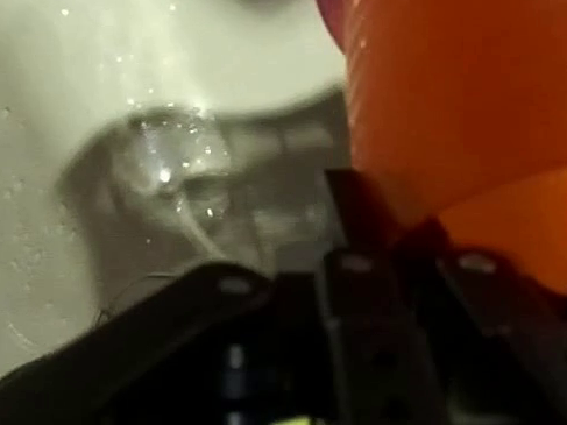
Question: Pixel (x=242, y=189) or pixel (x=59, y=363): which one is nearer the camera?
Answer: pixel (x=59, y=363)

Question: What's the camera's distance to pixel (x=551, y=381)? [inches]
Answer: around 3.9 in

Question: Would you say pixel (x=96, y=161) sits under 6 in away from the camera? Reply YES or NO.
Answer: NO

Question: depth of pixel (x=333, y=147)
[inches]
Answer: around 14.2 in

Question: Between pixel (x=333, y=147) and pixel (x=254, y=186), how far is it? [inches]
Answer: around 1.6 in

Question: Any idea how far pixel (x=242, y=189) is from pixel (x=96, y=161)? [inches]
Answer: around 2.6 in

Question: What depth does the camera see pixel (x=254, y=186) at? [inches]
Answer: around 14.8 in

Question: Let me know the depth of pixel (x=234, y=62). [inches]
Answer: around 13.5 in

